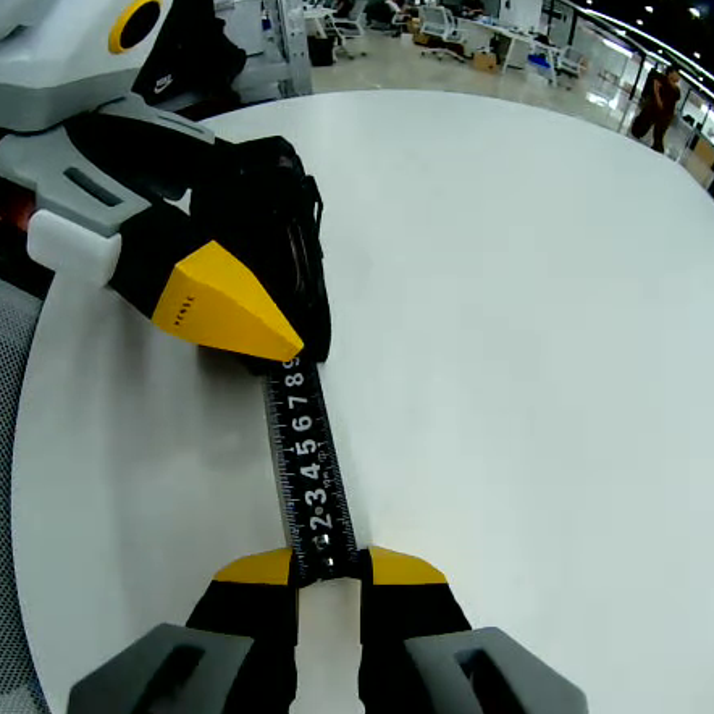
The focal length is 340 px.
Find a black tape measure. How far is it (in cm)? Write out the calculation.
Location: (312, 491)
Endpoints: (277, 475), (338, 465)
Apparent size = sqrt((338 - 277)**2 + (475 - 465)**2) = 62 px
Physical size ~ 2.1 cm
Distance = focal length * physical size / apparent size = 340 * 2.1 / 62 = 11.5 cm
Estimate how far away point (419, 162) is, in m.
0.227
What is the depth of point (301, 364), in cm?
13.6
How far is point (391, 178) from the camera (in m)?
0.216
